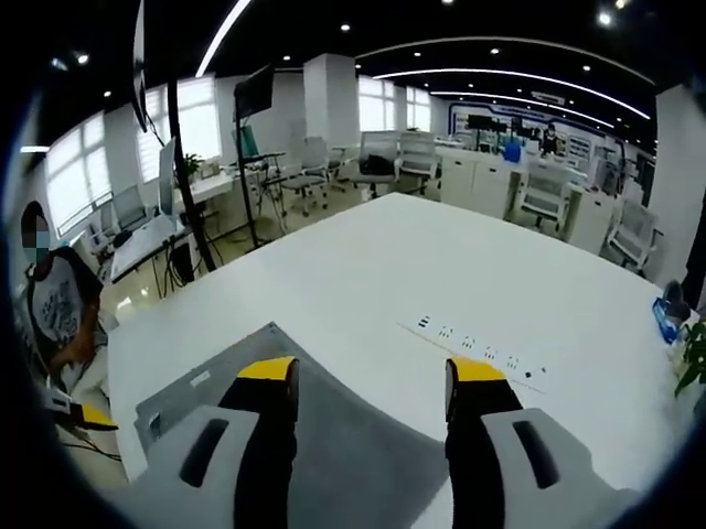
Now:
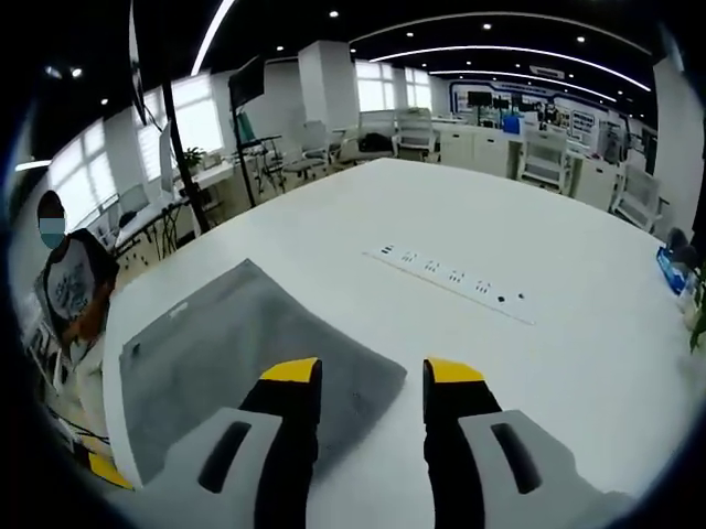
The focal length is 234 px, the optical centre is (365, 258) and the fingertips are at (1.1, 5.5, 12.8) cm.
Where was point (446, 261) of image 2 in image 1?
[458, 326]
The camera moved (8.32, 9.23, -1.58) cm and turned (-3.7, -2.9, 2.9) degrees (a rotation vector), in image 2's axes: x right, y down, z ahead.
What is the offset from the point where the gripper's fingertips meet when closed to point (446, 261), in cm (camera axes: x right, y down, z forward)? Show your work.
Same point in image 1: (458, 326)
Lens distortion: too large to triangulate
Depth ≈ 35.7 cm
Right of the camera ≈ 12.9 cm
Down from the camera ≈ 0.6 cm
Offset = (right, down, depth) − fingertips = (12.9, 0.6, 35.7) − (1.1, 5.5, 12.8) = (11.8, -4.9, 22.9) cm
Would closing now pinch that exact spot? no
